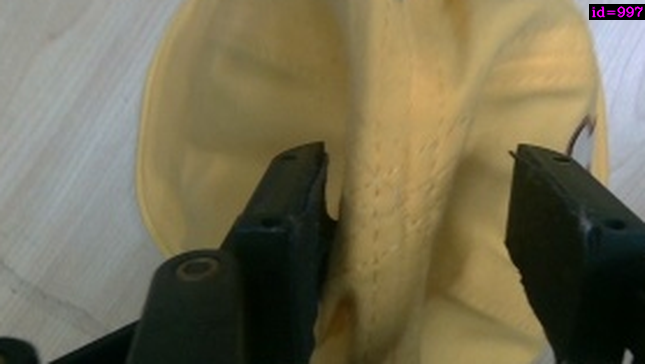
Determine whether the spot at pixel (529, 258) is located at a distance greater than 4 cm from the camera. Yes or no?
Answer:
Yes
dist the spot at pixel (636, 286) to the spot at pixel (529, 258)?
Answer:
2.3 cm
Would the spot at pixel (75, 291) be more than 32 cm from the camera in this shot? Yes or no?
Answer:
No
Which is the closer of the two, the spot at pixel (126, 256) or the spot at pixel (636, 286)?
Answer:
The spot at pixel (636, 286)
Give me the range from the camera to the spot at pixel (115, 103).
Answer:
22.2 cm
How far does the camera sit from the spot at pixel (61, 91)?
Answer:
22.4 cm
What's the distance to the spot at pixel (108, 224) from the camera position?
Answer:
22.7 cm
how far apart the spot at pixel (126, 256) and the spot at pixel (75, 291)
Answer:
2.8 cm
